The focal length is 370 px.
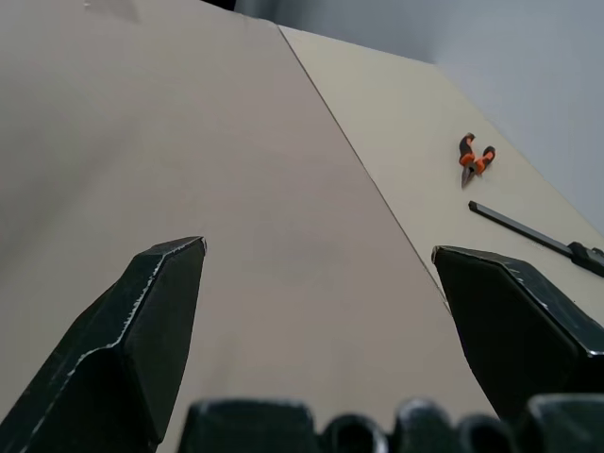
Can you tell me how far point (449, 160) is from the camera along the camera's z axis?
1.747 ft

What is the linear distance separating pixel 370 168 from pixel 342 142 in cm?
5.4

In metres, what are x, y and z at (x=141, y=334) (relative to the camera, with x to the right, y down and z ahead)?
(-0.026, 0.018, 0.061)

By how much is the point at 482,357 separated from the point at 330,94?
51.4 centimetres

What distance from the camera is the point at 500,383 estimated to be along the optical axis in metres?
0.073

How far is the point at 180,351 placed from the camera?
7.7cm

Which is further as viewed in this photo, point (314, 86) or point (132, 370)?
point (314, 86)

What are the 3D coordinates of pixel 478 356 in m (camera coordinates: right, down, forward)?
(0.040, 0.029, 0.080)

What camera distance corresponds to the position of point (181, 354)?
78 mm

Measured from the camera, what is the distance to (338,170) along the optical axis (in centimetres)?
41.9

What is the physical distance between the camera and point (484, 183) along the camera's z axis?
525mm

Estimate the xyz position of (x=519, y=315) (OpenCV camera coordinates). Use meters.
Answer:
(0.041, 0.017, 0.067)

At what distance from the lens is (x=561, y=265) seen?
46.0 centimetres

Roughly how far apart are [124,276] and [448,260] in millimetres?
75

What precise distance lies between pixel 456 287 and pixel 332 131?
0.411 m

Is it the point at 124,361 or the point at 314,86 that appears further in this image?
the point at 314,86

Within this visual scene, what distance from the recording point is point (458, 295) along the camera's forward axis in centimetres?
9.0

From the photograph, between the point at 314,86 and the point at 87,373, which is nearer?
the point at 87,373

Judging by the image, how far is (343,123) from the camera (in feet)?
1.634

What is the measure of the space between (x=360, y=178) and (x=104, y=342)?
38.6cm

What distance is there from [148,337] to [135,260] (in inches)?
0.70
